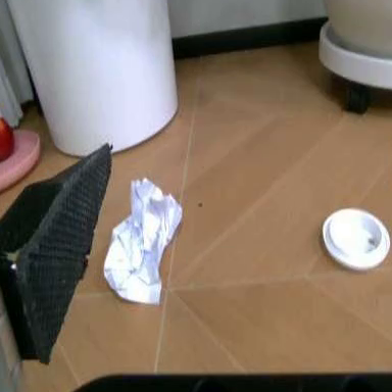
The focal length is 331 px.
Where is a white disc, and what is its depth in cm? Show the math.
Pixel: (357, 239)
Endpoints: (334, 260), (376, 217)
Size in the image = √((376 - 334)² + (260 - 217)²) = 60 px
True size ≈ 9.1 cm
Distance from the camera = focal length · true size / size in the image = 331 · 9.1 / 60 = 50.2 cm
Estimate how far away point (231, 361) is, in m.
0.404
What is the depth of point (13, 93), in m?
0.958
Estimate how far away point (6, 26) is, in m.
0.949
